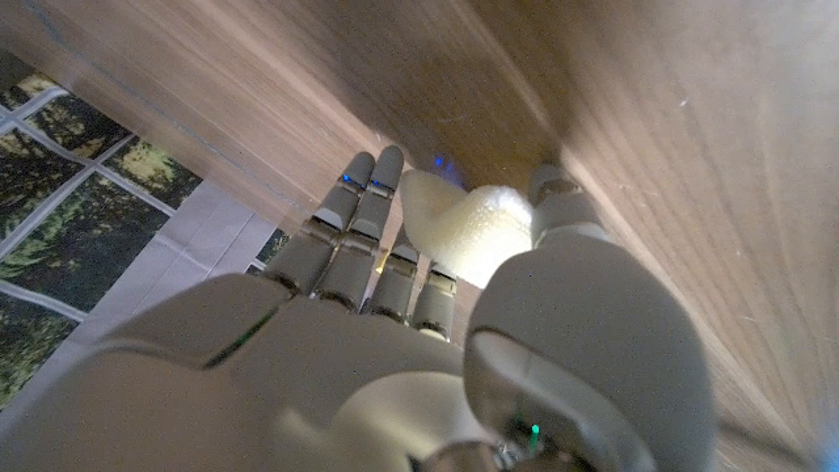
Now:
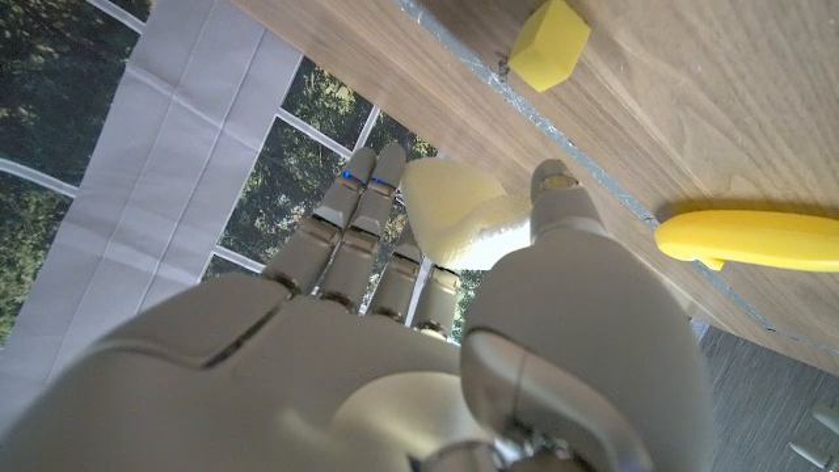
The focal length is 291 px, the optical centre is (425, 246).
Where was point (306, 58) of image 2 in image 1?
[278, 229]
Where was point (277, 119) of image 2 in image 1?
[251, 265]
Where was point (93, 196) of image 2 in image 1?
[96, 320]
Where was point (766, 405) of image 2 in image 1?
out of view
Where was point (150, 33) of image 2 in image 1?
[177, 216]
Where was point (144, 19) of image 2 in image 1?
[176, 208]
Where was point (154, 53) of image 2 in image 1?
[176, 226]
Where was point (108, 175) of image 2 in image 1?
[114, 304]
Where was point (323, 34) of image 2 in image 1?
[292, 226]
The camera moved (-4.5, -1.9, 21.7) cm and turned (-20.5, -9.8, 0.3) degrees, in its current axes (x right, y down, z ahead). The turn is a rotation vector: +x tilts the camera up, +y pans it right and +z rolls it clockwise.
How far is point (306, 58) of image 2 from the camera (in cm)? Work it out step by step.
In image 1: (278, 229)
Lens distortion: small, but non-square pixels can throw off triangulation
Depth by eye: about 39.9 cm
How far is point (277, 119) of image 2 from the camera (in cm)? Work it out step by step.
In image 1: (251, 265)
Lens distortion: small, but non-square pixels can throw off triangulation
Depth by eye: about 40.4 cm
